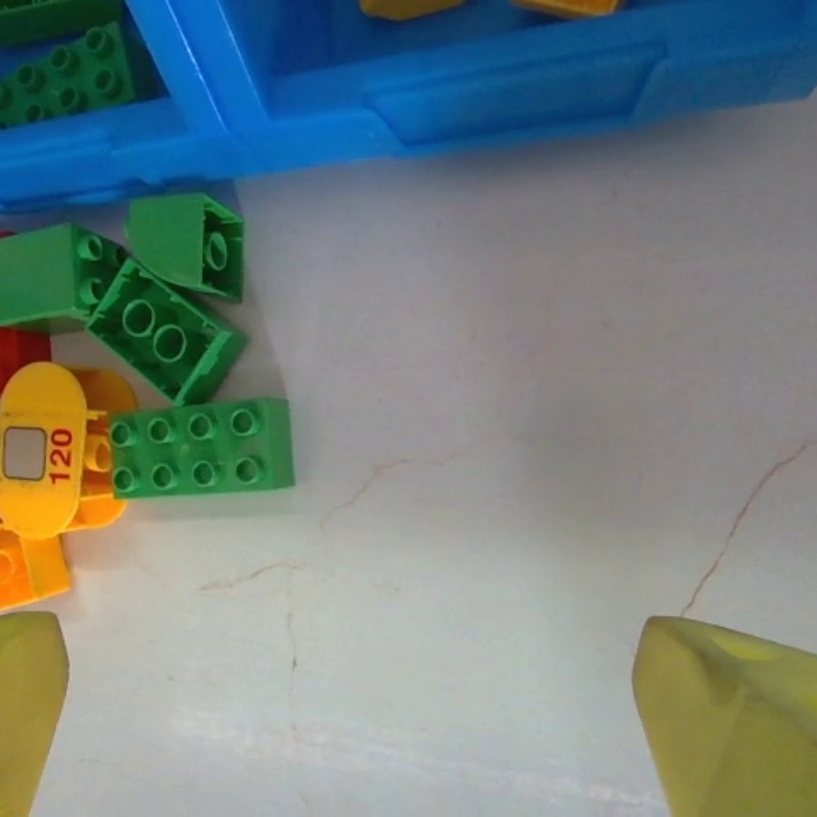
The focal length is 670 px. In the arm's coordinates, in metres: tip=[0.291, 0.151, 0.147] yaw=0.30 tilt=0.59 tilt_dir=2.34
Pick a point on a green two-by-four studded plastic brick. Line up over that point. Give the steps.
Green two-by-four studded plastic brick: pixel (218, 446)
Going straight down, the gripper lands at: (467, 532)
Offset right in the image ≈ -0.082 m
Offset up in the image ≈ 0.027 m
Image right, in the arm's axes = (cos(yaw), sin(yaw)) = (cos(0.30), sin(0.30)) = (0.955, 0.296)
Image up, in the arm's axes = (-sin(yaw), cos(yaw)) = (-0.296, 0.955)
Move = offset right × image right + offset up × image up = -0.082 × (0.955, 0.296) + 0.027 × (-0.296, 0.955) = (-0.086, 0.002) m
Target = tip + move = (0.291, 0.151) + (-0.086, 0.002) = (0.205, 0.153) m
Distance to move = √((-0.086)² + 0.002²) = 0.086 m
Lined up before the move (within 0.02 m)? 0.086 ≥ 0.02, so no
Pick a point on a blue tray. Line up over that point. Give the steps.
Blue tray: pixel (279, 84)
Going straight down, the gripper lands at: (467, 532)
Offset right in the image ≈ -0.043 m
Offset up in the image ≈ 0.127 m
Image right, in the arm's axes = (cos(yaw), sin(yaw)) = (cos(0.30), sin(0.30)) = (0.955, 0.296)
Image up, in the arm's axes = (-sin(yaw), cos(yaw)) = (-0.296, 0.955)
Move = offset right × image right + offset up × image up = -0.043 × (0.955, 0.296) + 0.127 × (-0.296, 0.955) = (-0.079, 0.109) m
Target = tip + move = (0.291, 0.151) + (-0.079, 0.109) = (0.212, 0.260) m
Distance to move = √((-0.079)² + 0.109²) = 0.135 m
Lined up before the move (within 0.02 m)? 0.135 ≥ 0.02, so no
